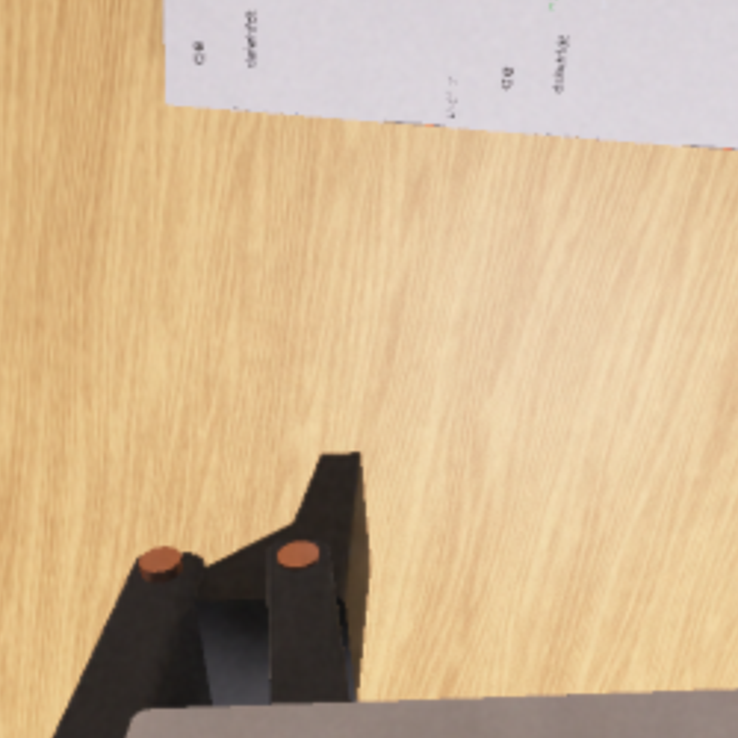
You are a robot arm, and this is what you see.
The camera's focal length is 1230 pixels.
Estimate the distance between the camera and the surface at (438, 335). Reply in plain English.
Answer: Estimated at 46.7 cm.
Which sits further from the lens, the surface at (211, 128) or the surface at (438, 633)? Reply in plain English.
Answer: The surface at (438, 633) is farther.
How long would a straight line from the surface at (438, 335) to the surface at (698, 461) be? Reply in plain English.
Answer: Roughly 11.7 cm.
